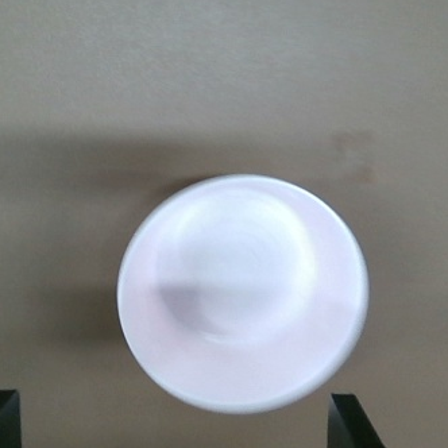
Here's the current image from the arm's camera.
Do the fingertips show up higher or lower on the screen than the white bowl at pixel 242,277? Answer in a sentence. The fingertips are lower in the picture.
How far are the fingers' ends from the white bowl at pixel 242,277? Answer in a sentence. The white bowl at pixel 242,277 lies roughly 0.141 meters from the fingertips.
